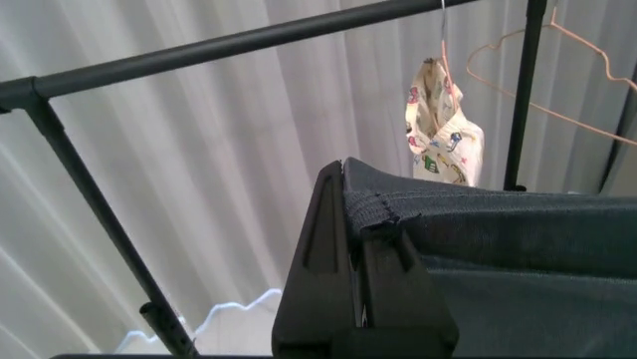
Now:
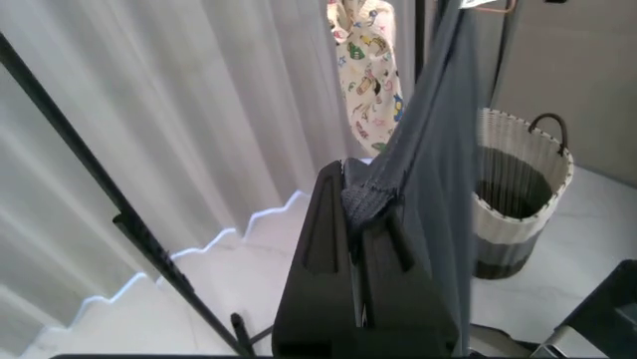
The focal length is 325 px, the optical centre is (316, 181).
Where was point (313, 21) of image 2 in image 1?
[393, 97]
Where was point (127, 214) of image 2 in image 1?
[156, 304]
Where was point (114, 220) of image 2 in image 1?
[142, 310]
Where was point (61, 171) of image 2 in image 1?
[129, 212]
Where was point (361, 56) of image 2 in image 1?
[437, 171]
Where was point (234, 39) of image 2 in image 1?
[309, 107]
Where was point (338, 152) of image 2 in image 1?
hidden
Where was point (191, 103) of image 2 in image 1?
[257, 163]
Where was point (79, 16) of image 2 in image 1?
[170, 79]
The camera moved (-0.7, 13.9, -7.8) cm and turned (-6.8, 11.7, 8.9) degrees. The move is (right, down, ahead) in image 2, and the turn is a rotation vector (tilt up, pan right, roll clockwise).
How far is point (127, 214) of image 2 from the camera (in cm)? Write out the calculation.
Match in image 1: (156, 304)
Lens distortion: small
Corrected for the turn = (156, 304) rotated by (6.8, -11.7, -8.9) degrees = (94, 304)
Disparity in y = 304 - 214 = 90 px
Pixels from centre = 304 - 181 = 123 px
Depth = (focal length * move down - pixels from centre * move ahead) / disparity = (325 * 13.9 - 123 * (-7.8)) / 90 = (4517.5 - (-959.4)) / 90 = 5476.9 / 90 = 60.9 cm
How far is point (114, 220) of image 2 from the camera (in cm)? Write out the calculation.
Match in image 1: (142, 310)
Lens distortion: small
Corrected for the turn = (142, 310) rotated by (6.8, -11.7, -8.9) degrees = (79, 314)
Disparity in y = 314 - 220 = 94 px
Pixels from centre = 314 - 181 = 133 px
Depth = (focal length * move down - pixels from centre * move ahead) / disparity = (325 * 13.9 - 133 * (-7.8)) / 94 = (4517.5 - (-1037.4)) / 94 = 5554.9 / 94 = 59.1 cm
